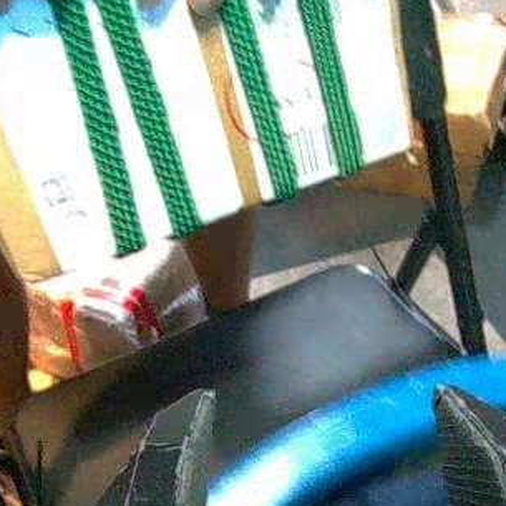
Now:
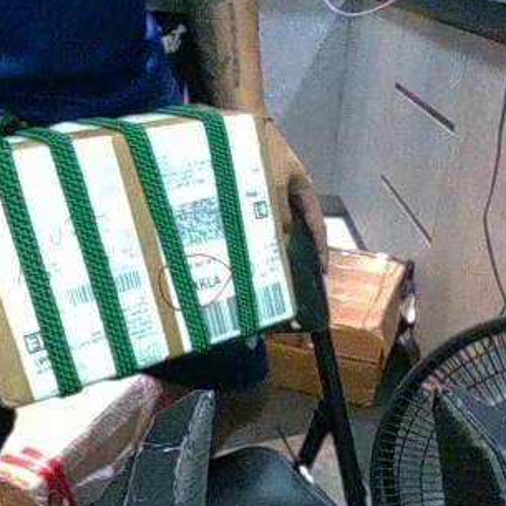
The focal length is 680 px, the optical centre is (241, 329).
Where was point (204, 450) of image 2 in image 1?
on the gripper
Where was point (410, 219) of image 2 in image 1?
out of view
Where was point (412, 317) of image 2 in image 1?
out of view
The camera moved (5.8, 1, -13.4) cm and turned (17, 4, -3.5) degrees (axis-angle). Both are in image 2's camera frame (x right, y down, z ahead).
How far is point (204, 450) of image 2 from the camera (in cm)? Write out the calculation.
In image 1: it moves with the camera, so can't triangulate
Depth ~ 10.3 cm
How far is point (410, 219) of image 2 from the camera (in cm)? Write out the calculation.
In image 1: out of view, so can't triangulate
Depth ~ 142.7 cm
